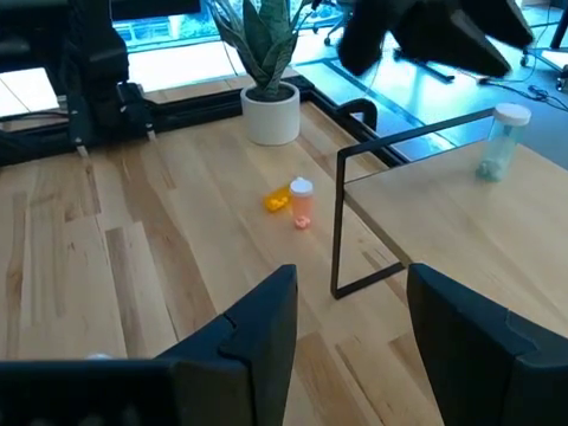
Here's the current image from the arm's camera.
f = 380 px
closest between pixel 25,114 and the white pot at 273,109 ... white pot at 273,109
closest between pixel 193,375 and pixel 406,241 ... pixel 193,375
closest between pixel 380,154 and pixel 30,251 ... pixel 30,251
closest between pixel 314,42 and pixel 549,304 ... pixel 549,304
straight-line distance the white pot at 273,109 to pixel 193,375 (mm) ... 602
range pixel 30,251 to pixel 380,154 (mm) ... 495
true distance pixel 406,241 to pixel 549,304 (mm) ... 96
